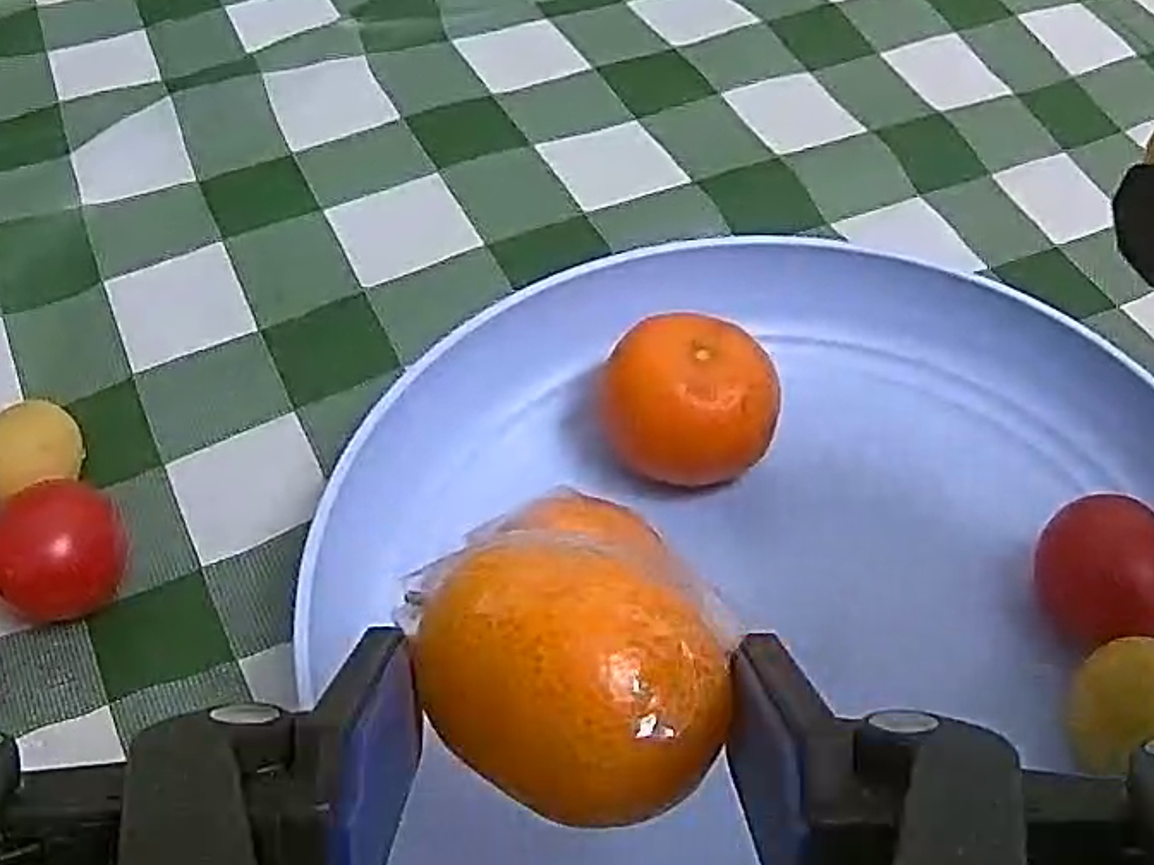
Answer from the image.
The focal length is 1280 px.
Prompt: How wide does the mandarin @ [694, 397] measure? Reply in plain English. Answer "None" if you can't see it.
Response: 3.8 cm wide.

Prompt: Point to a red tomato, then give the depth in cm. Answer "None" if you can't see it.
Response: [1106, 568], 23.4 cm

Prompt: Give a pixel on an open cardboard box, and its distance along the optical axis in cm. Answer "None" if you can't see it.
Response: None

